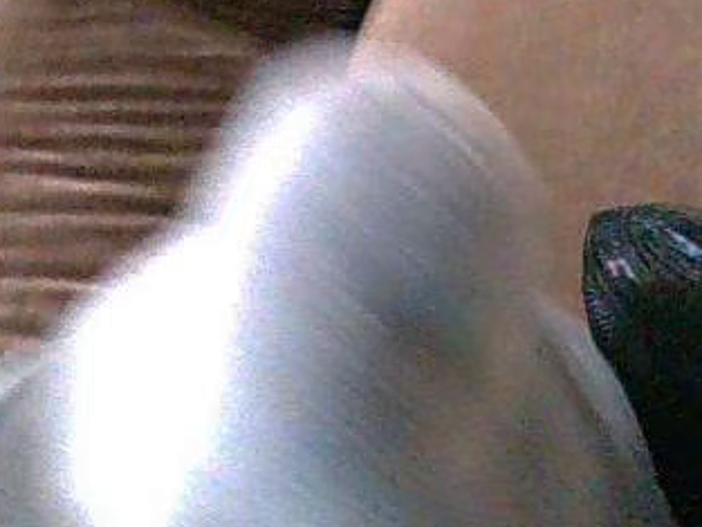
distance camera the surface at x=160, y=106
(Unit: millimeters) Number only.
Answer:
808
Checking: how far is the surface at x=362, y=458 from the surface at x=667, y=411? (Unit: millimeters) Number only.
Answer:
37
What's the depth to the surface at x=362, y=458? (Unit: millimeters) Number only.
Answer:
65
Seen from the camera, which is farther off, the surface at x=667, y=411 or the surface at x=106, y=173?
Answer:
surface at x=106, y=173
